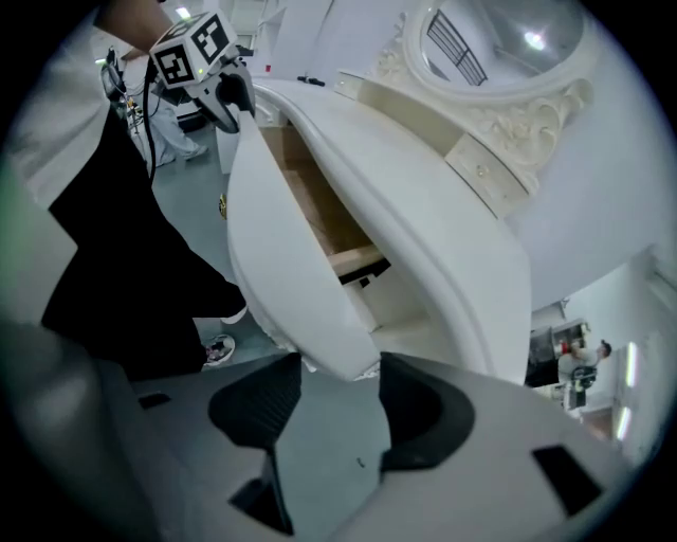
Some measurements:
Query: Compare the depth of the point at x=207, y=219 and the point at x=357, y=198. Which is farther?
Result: point at x=207, y=219
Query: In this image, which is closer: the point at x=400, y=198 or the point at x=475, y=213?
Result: point at x=400, y=198
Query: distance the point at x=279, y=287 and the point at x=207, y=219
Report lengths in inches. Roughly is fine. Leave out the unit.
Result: 47
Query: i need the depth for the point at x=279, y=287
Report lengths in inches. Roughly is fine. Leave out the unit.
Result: 3
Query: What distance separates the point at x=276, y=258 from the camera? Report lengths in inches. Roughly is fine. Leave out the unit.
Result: 3
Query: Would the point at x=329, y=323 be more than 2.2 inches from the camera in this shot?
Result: Yes
